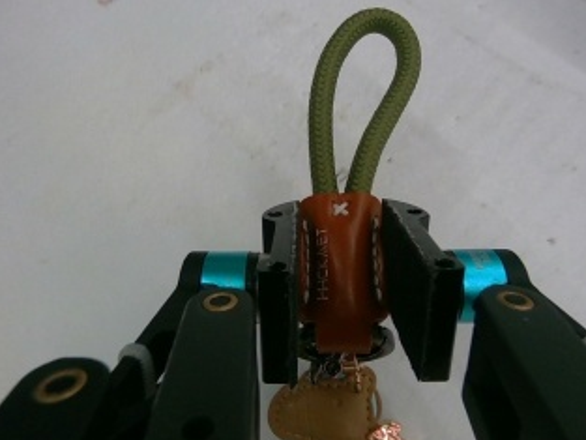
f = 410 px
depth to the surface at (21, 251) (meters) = 0.175
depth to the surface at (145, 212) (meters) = 0.176
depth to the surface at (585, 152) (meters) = 0.165
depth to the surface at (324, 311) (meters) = 0.088
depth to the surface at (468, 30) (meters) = 0.202
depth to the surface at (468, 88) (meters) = 0.186
